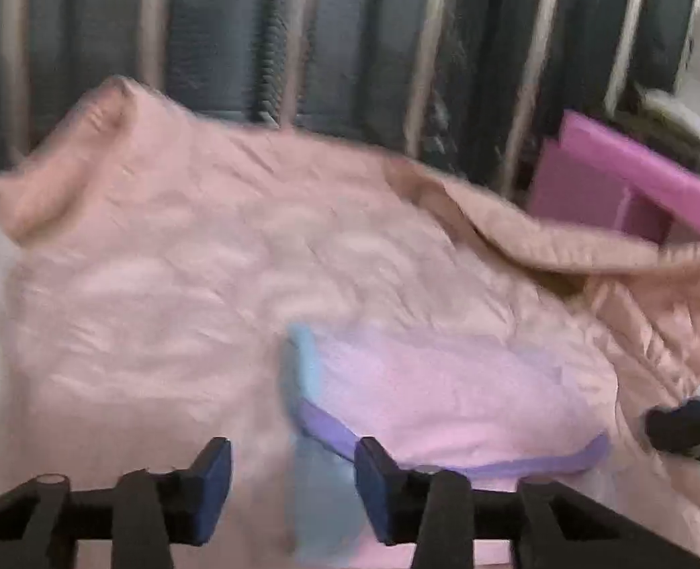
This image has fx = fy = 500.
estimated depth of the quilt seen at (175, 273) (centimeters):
31.5
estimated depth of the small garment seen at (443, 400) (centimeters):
24.4
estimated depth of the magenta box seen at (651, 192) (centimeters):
42.0
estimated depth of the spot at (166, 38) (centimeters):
40.0
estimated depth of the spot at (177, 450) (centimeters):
19.6
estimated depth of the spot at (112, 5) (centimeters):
37.5
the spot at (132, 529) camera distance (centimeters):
6.7
